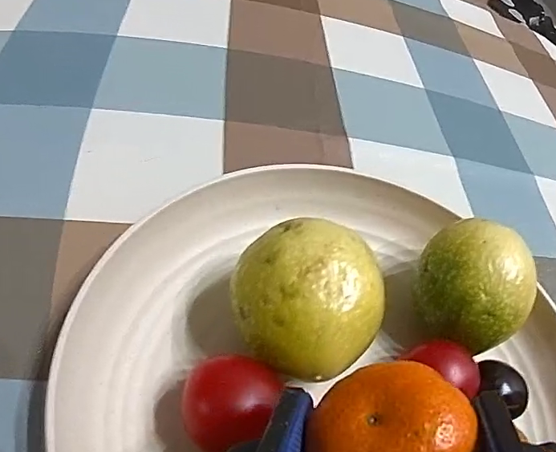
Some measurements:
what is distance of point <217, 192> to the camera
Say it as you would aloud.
One hundred seventy-six millimetres
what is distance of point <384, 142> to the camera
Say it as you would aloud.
Two hundred sixty-one millimetres
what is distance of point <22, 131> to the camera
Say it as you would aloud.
Two hundred two millimetres
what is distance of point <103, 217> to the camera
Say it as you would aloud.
One hundred eighty-eight millimetres
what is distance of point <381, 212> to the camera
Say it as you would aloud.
Two hundred one millimetres
